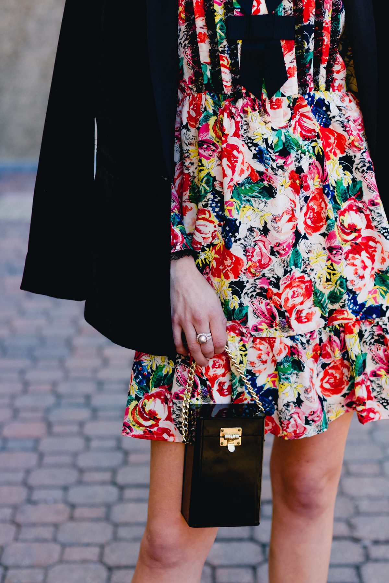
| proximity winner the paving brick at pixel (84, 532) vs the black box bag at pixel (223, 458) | The black box bag |
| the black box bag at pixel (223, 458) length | 33 cm |
